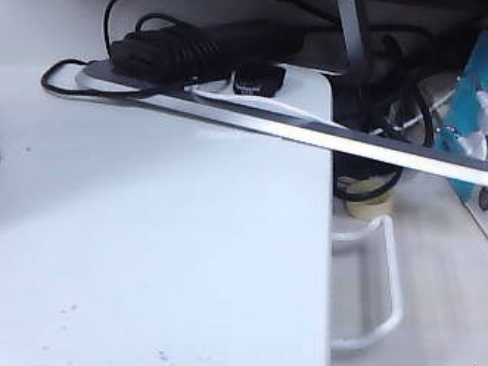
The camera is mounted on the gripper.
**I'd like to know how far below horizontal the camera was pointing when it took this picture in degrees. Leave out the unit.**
30

